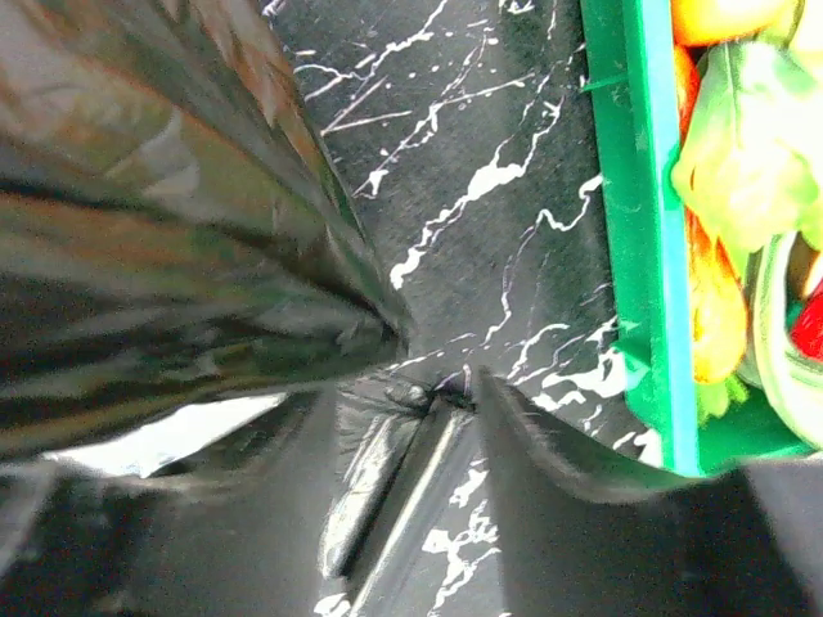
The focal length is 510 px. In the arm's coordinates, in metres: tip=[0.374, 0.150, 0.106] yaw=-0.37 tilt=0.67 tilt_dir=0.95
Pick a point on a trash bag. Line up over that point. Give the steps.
Trash bag: at (189, 262)
Going straight down, the gripper lands at: (375, 313)
Gap right in the image ≈ -0.077 m
Gap up in the image ≈ 0.027 m
Image right, in the arm's axes = (cos(yaw), sin(yaw)) = (cos(-0.37), sin(-0.37)) = (0.932, -0.362)
Image up, in the arm's axes = (-sin(yaw), cos(yaw)) = (0.362, 0.932)
Move = gap right × image right + gap up × image up = -0.077 × (0.932, -0.362) + 0.027 × (0.362, 0.932) = (-0.062, 0.053) m
Goal = tip + move = (0.374, 0.150) + (-0.062, 0.053) = (0.312, 0.203) m
Length of the move = √((-0.062)² + 0.053²) = 0.082 m
Lined up before moving (within 0.02 m)? 0.082 ≥ 0.02, so no
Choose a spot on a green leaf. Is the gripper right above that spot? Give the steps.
Green leaf: at (747, 174)
Going straight down, the gripper lands at: (375, 313)
Gap right in the image ≈ 0.138 m
Gap up in the image ≈ 0.061 m
Image right, in the arm's axes = (cos(yaw), sin(yaw)) = (cos(-0.37), sin(-0.37)) = (0.932, -0.362)
Image up, in the arm's axes = (-sin(yaw), cos(yaw)) = (0.362, 0.932)
Move = gap right × image right + gap up × image up = 0.138 × (0.932, -0.362) + 0.061 × (0.362, 0.932) = (0.151, 0.007) m
Goal = tip + move = (0.374, 0.150) + (0.151, 0.007) = (0.525, 0.157) m
Length of the move = √(0.151² + 0.007²) = 0.151 m
Lined up (within 0.02 m)? 0.151 ≥ 0.02, so no
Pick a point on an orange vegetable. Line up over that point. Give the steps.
Orange vegetable: at (704, 22)
Going straight down, the gripper lands at: (375, 313)
Gap right in the image ≈ 0.105 m
Gap up in the image ≈ 0.109 m
Image right, in the arm's axes = (cos(yaw), sin(yaw)) = (cos(-0.37), sin(-0.37)) = (0.932, -0.362)
Image up, in the arm's axes = (-sin(yaw), cos(yaw)) = (0.362, 0.932)
Move = gap right × image right + gap up × image up = 0.105 × (0.932, -0.362) + 0.109 × (0.362, 0.932) = (0.137, 0.064) m
Goal = tip + move = (0.374, 0.150) + (0.137, 0.064) = (0.511, 0.214) m
Length of the move = √(0.137² + 0.064²) = 0.151 m
Lined up before moving (within 0.02 m)? 0.151 ≥ 0.02, so no
